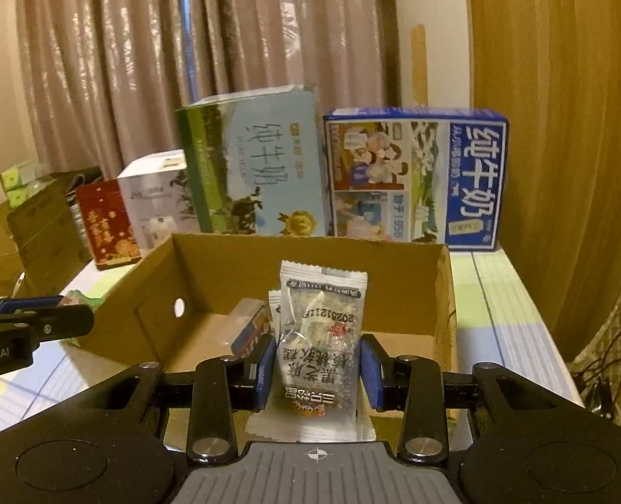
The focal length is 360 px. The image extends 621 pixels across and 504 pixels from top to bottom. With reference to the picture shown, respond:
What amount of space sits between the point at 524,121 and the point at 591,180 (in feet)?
0.713

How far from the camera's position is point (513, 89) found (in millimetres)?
522

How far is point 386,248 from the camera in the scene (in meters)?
0.375

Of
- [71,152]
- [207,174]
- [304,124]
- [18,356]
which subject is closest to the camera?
[18,356]

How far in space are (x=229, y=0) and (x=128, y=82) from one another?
22.07 inches

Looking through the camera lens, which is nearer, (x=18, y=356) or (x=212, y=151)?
(x=18, y=356)

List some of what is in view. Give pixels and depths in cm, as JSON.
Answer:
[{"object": "white-and-grey snack packet", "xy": [320, 337], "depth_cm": 13.7}]

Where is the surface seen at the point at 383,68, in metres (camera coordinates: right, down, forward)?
(0.281, -0.713, 1.254)

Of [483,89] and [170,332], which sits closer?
[170,332]

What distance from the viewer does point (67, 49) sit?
1.255 meters

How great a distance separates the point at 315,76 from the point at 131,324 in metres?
1.211

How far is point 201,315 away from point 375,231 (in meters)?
0.307

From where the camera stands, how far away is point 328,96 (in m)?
1.349

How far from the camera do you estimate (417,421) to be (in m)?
0.065

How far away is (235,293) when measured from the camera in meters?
0.466

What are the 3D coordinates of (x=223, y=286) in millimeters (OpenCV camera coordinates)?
(-114, 46, 466)

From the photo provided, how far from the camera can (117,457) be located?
1.91 inches

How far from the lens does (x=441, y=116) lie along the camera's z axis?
0.481m
